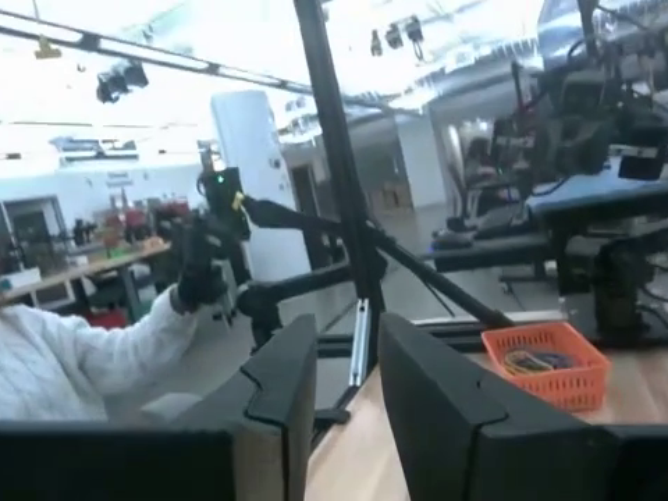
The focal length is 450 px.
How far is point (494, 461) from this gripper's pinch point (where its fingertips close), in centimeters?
5.6

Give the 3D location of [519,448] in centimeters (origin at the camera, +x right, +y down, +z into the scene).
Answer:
(2.0, 2.2, 5.1)

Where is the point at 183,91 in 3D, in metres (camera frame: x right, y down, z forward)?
(-1.531, -1.610, 4.479)

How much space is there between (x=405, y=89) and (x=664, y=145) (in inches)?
163.59

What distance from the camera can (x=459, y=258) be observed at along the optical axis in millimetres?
1274

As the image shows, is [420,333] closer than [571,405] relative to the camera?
Yes

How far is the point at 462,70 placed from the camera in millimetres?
4246

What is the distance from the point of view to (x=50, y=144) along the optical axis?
4.048 m

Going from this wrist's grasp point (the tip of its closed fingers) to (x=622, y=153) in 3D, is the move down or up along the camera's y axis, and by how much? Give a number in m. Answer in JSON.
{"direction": "up", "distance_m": 0.131}

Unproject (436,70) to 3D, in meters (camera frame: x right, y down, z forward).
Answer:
(0.951, -1.692, 4.310)

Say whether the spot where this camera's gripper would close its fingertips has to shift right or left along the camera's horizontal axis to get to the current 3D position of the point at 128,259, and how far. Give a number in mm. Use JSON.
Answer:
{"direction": "left", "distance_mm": 1618}

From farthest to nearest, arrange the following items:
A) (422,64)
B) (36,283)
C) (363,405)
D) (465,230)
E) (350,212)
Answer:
(422,64) > (36,283) > (465,230) > (350,212) > (363,405)

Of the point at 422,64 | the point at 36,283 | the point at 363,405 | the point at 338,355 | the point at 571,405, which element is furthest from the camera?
the point at 422,64

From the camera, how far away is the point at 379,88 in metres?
4.467

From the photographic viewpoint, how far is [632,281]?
643 millimetres

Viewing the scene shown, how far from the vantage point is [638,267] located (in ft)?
2.096

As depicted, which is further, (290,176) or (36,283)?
(290,176)

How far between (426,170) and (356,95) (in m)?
1.061

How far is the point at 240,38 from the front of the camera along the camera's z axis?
420.5 centimetres

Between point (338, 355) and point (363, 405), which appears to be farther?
point (338, 355)

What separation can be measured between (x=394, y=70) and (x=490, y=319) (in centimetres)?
413.0

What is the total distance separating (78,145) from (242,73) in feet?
5.804

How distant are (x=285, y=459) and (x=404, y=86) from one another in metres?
4.687

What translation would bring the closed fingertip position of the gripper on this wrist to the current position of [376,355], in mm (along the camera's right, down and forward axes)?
(68, 161, 672)

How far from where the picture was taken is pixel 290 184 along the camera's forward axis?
14.028 ft

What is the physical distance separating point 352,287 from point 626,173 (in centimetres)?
46.2

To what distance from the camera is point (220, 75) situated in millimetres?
4496
